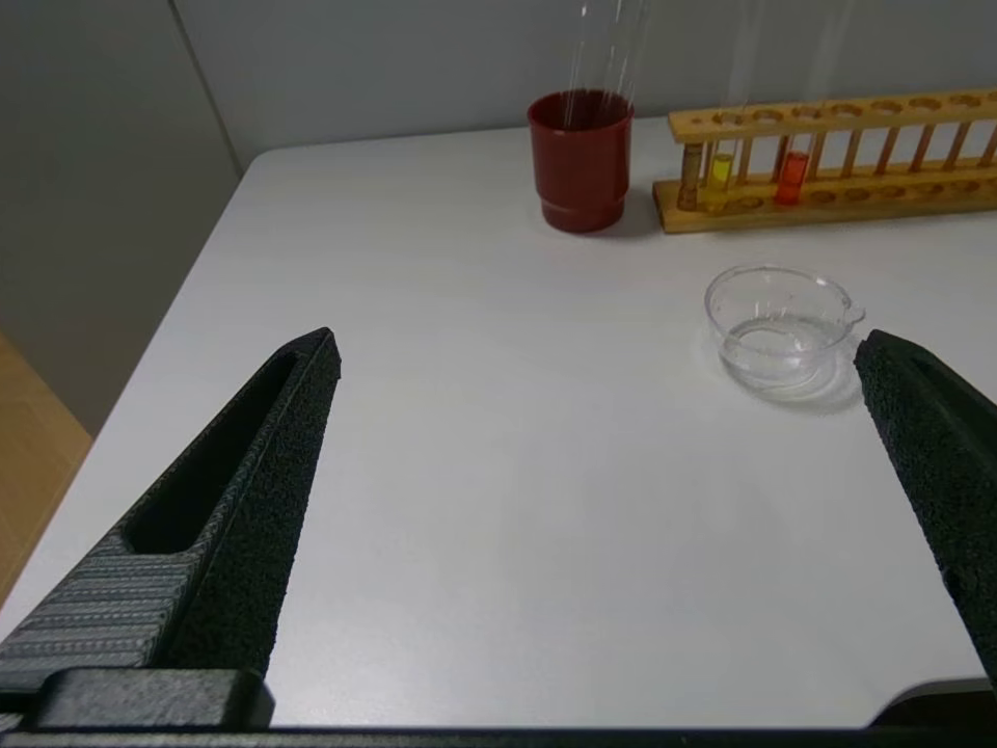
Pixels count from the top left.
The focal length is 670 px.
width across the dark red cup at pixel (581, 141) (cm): 7
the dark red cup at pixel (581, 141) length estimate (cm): 11
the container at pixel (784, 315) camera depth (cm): 45
